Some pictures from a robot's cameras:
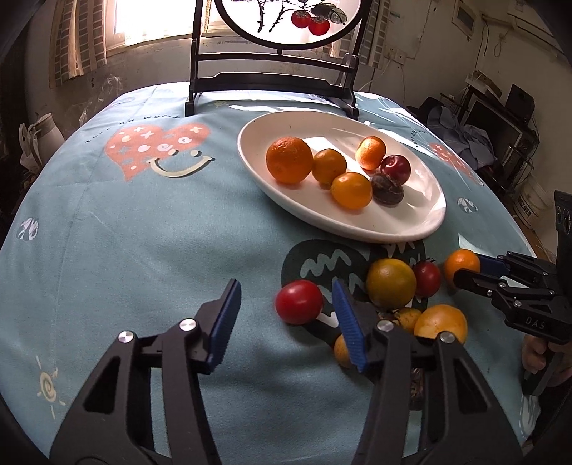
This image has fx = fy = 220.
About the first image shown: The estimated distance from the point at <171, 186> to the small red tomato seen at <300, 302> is 16.5 centimetres.
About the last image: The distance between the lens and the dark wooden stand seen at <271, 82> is 39.0 centimetres.
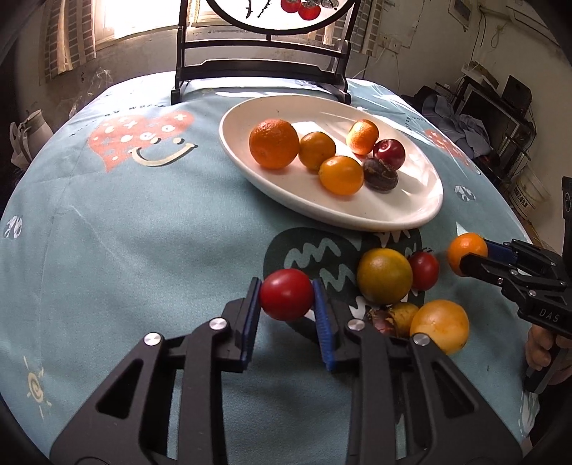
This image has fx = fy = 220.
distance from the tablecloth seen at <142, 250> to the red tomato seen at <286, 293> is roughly 10.7 centimetres
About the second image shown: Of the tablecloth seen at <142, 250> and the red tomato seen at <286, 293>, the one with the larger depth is the tablecloth.
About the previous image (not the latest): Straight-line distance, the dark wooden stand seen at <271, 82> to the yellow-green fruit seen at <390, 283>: 44.0 centimetres.
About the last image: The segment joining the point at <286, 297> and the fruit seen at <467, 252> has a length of 14.9 centimetres.
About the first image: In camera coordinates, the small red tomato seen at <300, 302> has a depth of 12.7 centimetres.
